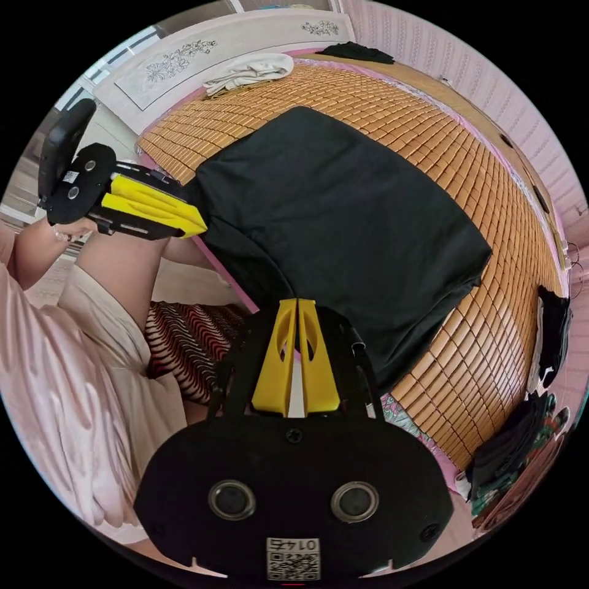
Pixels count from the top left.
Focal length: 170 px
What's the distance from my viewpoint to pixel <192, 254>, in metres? roughly 0.385 m
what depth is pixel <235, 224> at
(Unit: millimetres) roughly 210 mm
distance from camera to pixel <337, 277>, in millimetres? roughly 187 mm
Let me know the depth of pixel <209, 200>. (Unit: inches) roughly 8.6 in
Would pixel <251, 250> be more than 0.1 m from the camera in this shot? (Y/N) Y
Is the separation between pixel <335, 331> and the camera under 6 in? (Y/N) Y
